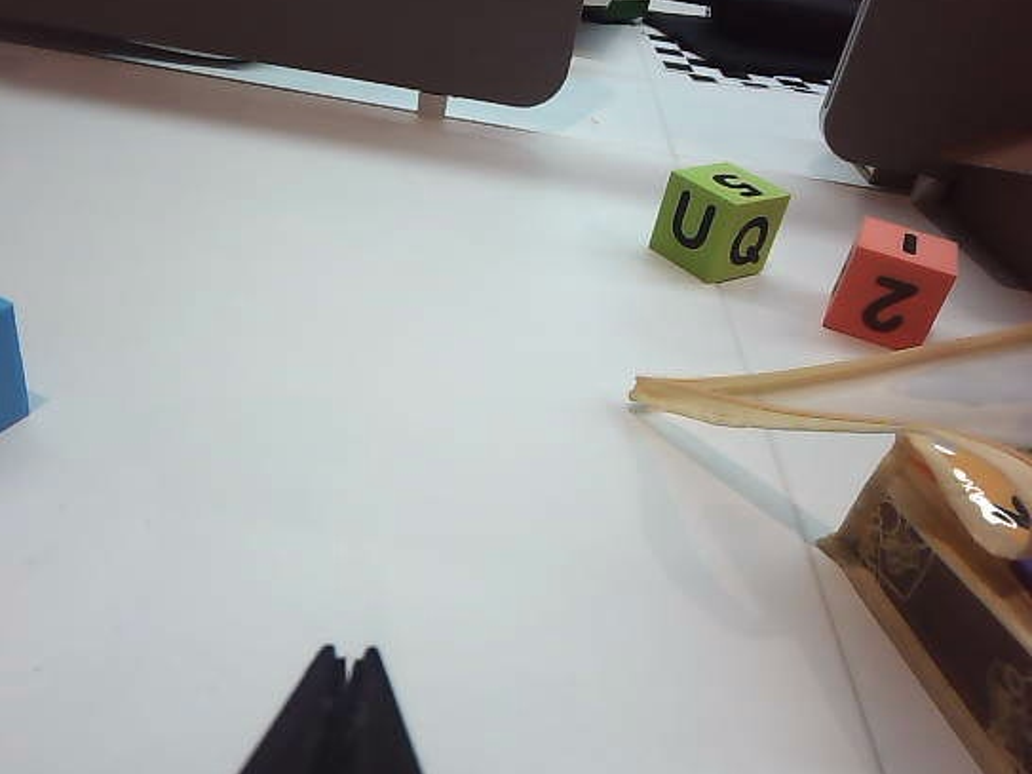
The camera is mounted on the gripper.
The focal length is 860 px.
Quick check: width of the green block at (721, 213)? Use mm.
70
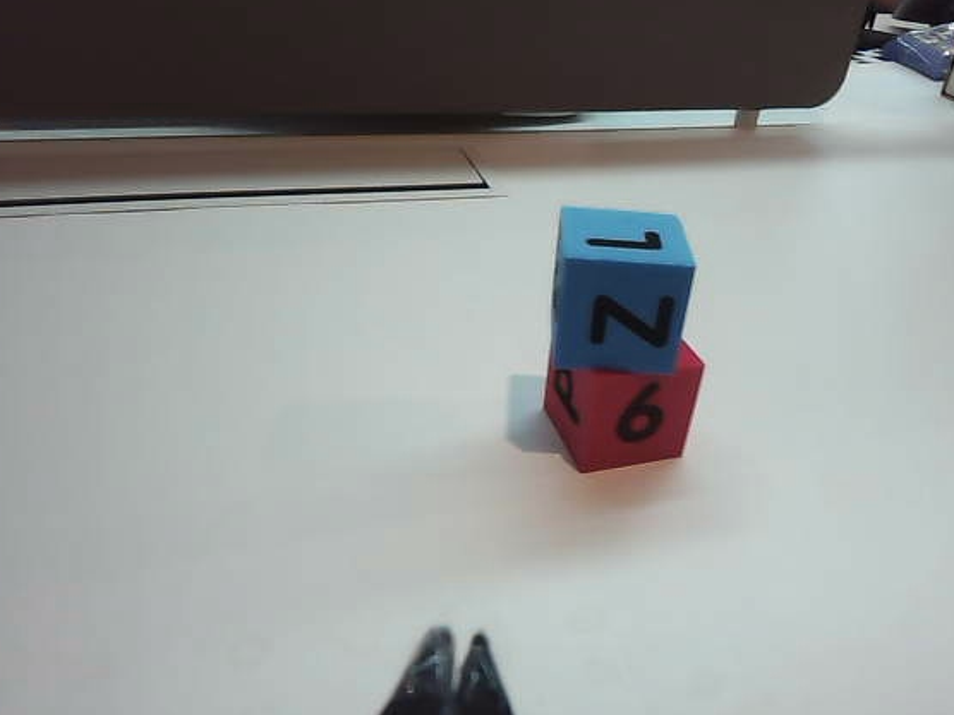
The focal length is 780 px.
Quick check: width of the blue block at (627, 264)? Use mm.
51
